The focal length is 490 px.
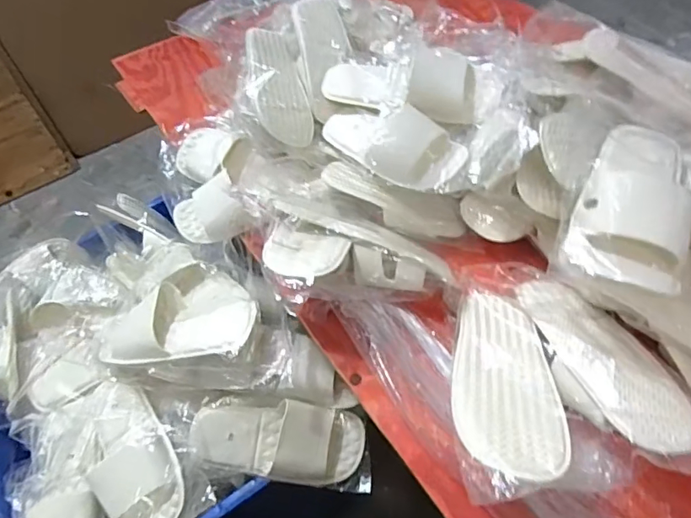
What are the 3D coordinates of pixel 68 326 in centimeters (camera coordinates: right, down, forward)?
(-47.4, 11.5, 82.8)

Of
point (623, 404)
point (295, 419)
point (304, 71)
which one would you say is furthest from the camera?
point (304, 71)

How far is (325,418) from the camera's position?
659 mm

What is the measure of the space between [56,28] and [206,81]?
3.960 ft

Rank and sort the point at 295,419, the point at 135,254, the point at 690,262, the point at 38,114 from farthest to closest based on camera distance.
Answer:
the point at 38,114, the point at 135,254, the point at 295,419, the point at 690,262

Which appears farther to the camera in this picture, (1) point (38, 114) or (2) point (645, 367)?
(1) point (38, 114)

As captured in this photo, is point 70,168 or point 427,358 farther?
point 70,168

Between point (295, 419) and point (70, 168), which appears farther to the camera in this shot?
point (70, 168)

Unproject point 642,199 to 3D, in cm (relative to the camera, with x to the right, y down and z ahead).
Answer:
(30.7, -6.2, 50.4)

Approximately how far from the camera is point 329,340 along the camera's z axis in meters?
0.650

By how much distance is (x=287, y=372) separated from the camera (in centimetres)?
65.8

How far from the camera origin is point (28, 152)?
164.9 centimetres

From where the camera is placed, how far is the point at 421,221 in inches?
28.76

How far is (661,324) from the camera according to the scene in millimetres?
529

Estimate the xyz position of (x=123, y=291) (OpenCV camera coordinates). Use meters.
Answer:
(-0.394, 0.057, 0.859)

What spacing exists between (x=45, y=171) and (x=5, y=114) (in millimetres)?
223

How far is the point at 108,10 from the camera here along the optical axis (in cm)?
165.7

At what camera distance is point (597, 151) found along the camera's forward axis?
2.024 ft

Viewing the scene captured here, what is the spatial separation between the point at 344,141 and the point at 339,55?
0.163 meters

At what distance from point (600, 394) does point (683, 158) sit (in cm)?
34.1

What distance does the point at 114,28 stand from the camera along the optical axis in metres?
1.692

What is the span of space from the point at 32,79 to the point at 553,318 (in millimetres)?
1776

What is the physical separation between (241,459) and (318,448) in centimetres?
10.7
